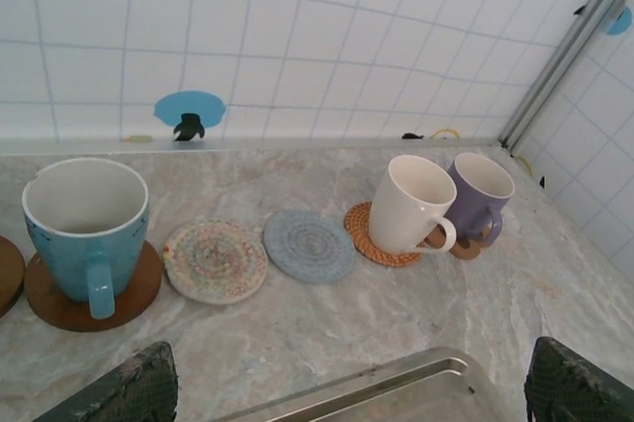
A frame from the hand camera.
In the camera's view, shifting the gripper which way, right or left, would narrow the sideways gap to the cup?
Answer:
left
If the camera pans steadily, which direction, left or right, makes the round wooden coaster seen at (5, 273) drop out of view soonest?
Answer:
right
